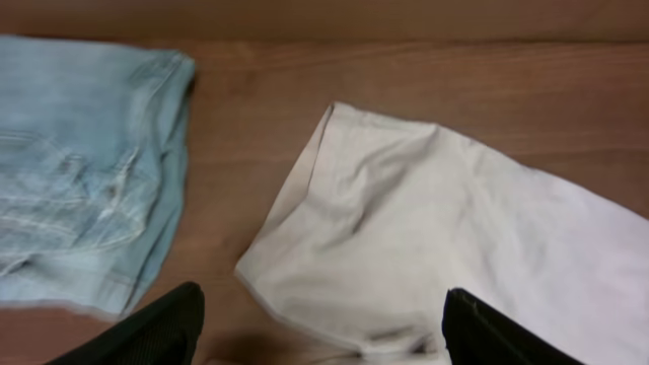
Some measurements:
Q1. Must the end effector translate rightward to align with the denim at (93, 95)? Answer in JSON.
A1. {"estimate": false}

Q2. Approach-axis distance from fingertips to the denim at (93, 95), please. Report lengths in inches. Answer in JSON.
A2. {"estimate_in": 10.9}

